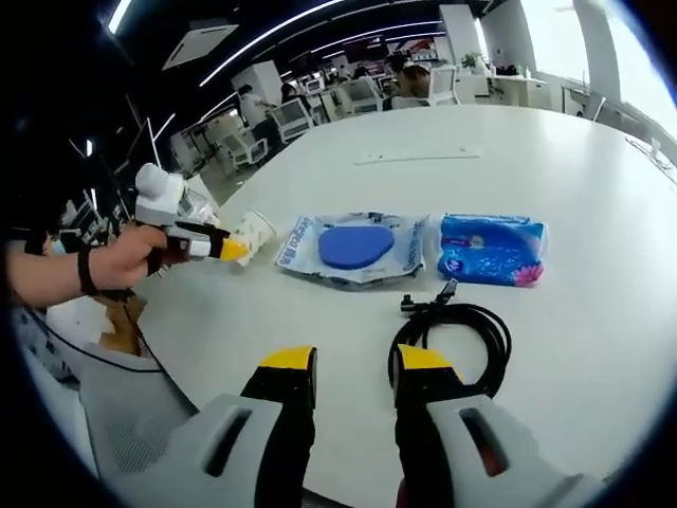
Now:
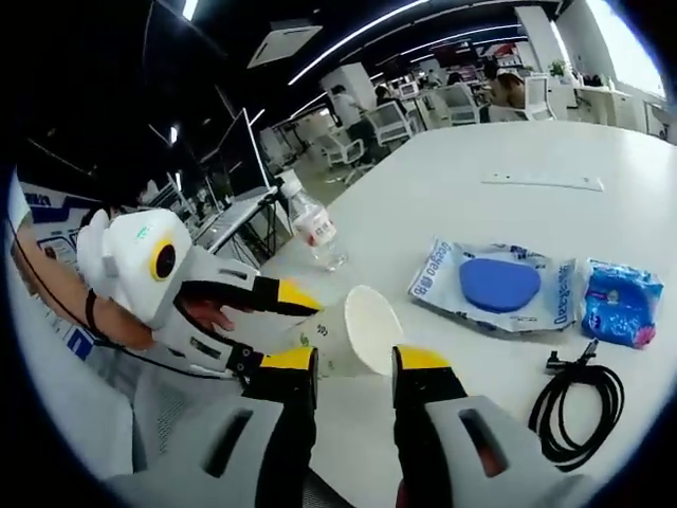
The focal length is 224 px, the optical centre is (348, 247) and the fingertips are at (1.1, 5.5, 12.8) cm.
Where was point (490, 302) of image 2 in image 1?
[344, 261]
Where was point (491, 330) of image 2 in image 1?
[344, 285]
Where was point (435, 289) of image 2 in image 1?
[298, 258]
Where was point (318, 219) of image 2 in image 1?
[203, 213]
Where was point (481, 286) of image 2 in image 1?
[336, 249]
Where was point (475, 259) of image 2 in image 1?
[333, 228]
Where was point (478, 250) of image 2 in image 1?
[337, 220]
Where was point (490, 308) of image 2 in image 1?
[344, 266]
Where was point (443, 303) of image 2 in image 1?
[302, 267]
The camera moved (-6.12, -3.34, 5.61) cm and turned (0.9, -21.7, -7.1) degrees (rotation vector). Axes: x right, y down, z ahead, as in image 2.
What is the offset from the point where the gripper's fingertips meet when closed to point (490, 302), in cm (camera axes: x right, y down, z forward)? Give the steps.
Same point in image 1: (344, 261)
Lens distortion: too large to triangulate
Depth by eye ~ 20.3 cm
Right of the camera ~ 15.4 cm
Down from the camera ~ 5.9 cm
Offset = (right, down, depth) - fingertips = (15.4, 5.9, 20.3) - (1.1, 5.5, 12.8) = (14.3, 0.4, 7.5) cm
Between the fingers? no
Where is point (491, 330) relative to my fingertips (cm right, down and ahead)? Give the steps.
Same point in image 1: (344, 285)
Lens distortion: too large to triangulate
Depth by eye ~ 18.5 cm
Right of the camera ~ 14.8 cm
Down from the camera ~ 8.6 cm
Offset = (right, down, depth) - fingertips = (14.8, 8.6, 18.5) - (1.1, 5.5, 12.8) = (13.7, 3.1, 5.7) cm
Between the fingers? no
